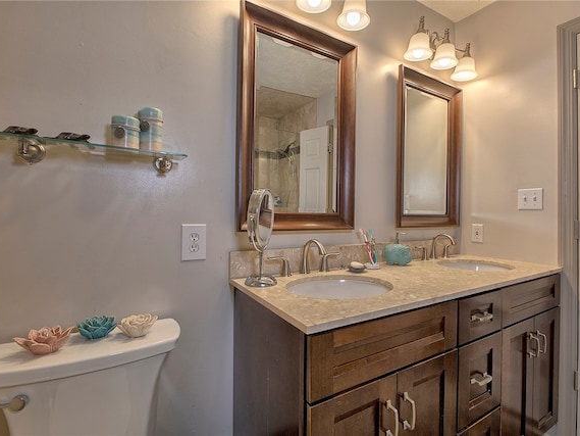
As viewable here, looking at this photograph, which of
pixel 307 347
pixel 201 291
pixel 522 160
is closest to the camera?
pixel 307 347

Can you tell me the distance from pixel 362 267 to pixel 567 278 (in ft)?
3.37

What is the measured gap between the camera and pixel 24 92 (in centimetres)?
81

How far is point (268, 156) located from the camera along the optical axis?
3.87 ft

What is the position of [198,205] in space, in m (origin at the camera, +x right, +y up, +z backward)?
(-0.33, 0.04, -1.04)

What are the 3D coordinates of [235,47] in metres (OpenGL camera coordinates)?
(-0.21, 0.66, -1.11)

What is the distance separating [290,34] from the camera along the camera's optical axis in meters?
1.21

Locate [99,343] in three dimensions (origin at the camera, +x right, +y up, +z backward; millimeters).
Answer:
(-505, -332, -773)

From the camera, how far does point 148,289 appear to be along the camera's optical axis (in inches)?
37.8

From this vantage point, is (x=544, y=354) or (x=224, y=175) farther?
(x=544, y=354)

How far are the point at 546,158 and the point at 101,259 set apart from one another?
6.57 ft

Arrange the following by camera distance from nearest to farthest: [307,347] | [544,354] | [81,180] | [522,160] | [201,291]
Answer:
[307,347] → [81,180] → [201,291] → [544,354] → [522,160]

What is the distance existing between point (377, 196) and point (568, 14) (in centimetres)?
125

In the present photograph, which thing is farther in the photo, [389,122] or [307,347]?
[389,122]

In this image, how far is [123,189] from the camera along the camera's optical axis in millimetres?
927

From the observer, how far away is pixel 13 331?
0.80 m

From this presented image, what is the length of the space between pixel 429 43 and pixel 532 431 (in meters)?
1.90

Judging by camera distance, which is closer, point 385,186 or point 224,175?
point 224,175

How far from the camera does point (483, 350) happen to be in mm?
1021

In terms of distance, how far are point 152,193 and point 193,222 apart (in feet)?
0.53

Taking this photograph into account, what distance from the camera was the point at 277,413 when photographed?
79cm

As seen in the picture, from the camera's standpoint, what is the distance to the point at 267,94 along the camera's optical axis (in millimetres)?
1178

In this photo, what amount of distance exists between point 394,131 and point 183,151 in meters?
1.11
